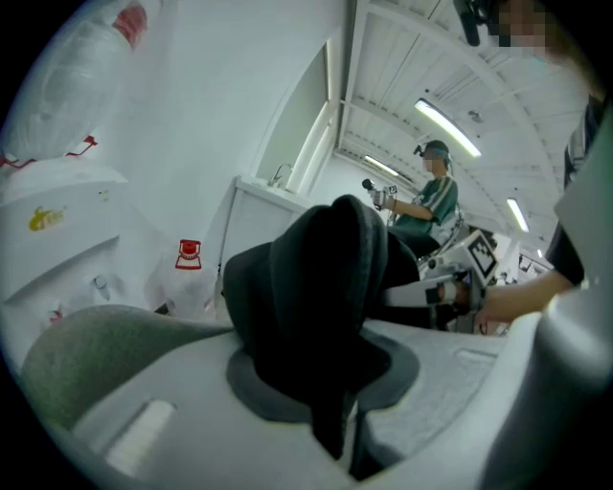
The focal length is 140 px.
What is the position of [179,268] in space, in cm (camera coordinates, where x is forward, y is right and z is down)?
(46.2, -54.1, 10.2)

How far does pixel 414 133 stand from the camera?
207.5cm

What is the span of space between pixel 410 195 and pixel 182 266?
6306mm

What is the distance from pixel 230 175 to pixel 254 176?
298mm

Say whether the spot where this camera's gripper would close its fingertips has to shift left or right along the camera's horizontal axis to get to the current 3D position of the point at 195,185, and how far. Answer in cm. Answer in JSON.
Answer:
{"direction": "left", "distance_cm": 56.5}

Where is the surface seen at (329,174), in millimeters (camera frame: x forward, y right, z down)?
(4971, 634, -2523)

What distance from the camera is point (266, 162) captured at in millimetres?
1320

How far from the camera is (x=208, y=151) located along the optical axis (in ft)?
1.715

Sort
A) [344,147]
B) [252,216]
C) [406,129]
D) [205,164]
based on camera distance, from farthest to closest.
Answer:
[344,147] > [406,129] > [252,216] > [205,164]

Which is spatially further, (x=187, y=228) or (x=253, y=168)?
(x=253, y=168)

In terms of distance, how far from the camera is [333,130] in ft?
10.946

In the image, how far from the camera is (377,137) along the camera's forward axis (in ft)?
10.354

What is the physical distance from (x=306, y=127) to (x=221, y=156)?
193.4cm

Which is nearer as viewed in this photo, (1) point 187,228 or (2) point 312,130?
(1) point 187,228

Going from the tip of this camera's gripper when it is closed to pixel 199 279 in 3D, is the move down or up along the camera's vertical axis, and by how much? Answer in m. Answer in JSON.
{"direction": "down", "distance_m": 0.115}

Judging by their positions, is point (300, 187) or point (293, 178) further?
point (300, 187)

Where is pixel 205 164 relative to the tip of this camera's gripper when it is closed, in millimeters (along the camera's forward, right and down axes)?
(437, -520, -434)

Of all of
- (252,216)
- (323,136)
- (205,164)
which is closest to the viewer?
(205,164)

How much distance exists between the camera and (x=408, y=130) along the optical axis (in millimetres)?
2073

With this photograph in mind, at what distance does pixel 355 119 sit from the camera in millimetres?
2795

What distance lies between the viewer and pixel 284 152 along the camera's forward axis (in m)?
1.637

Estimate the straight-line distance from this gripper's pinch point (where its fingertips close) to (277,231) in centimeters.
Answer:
88.9

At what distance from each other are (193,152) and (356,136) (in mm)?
4703

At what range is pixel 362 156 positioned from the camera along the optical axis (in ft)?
15.085

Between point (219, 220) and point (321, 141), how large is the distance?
11.454ft

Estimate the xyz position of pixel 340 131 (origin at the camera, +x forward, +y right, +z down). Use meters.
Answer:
(3.483, 0.794, -3.199)

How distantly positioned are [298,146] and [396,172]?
365.9cm
